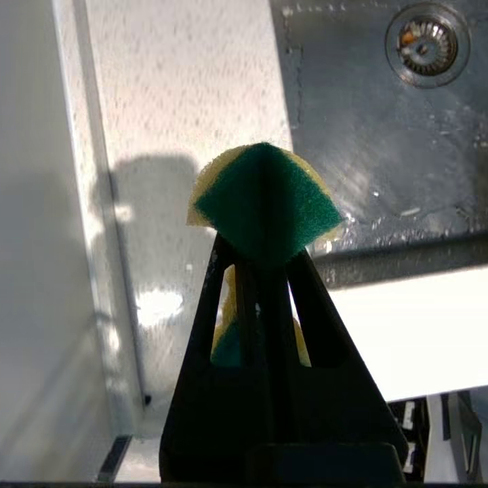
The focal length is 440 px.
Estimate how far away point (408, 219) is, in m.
0.584
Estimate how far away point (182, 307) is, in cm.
37.4
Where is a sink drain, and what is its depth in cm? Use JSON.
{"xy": [426, 34], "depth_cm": 61.4}
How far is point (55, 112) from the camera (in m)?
0.300
